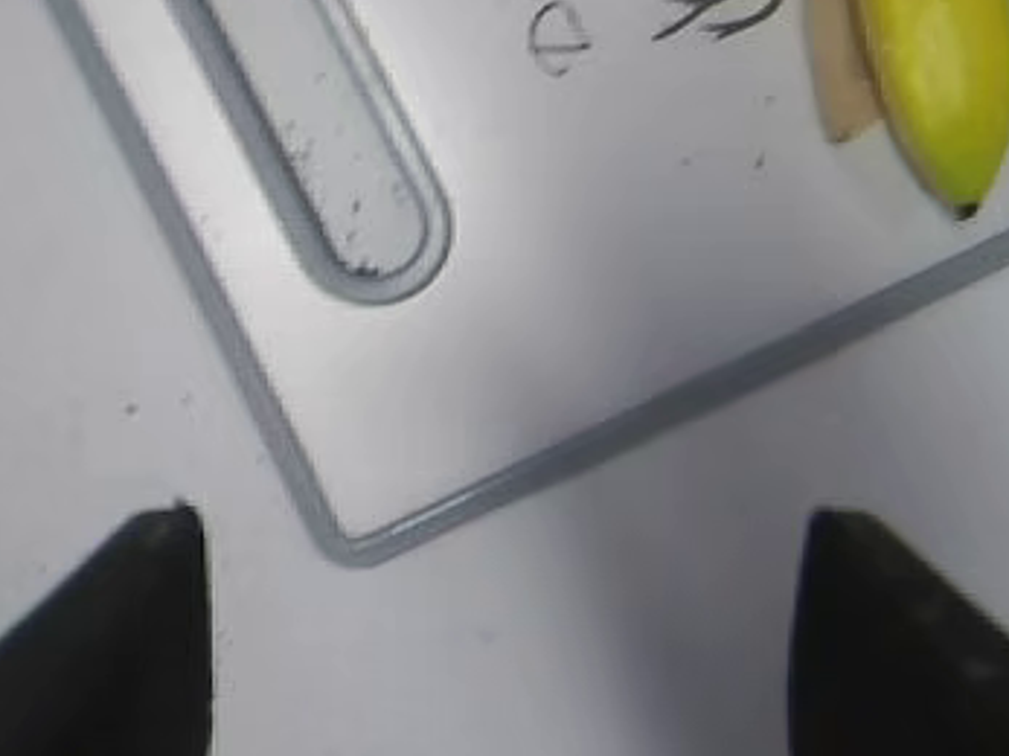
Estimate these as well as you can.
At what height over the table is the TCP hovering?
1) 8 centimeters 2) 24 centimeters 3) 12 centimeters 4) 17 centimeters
2)
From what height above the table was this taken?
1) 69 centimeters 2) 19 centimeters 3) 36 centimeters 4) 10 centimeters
3)
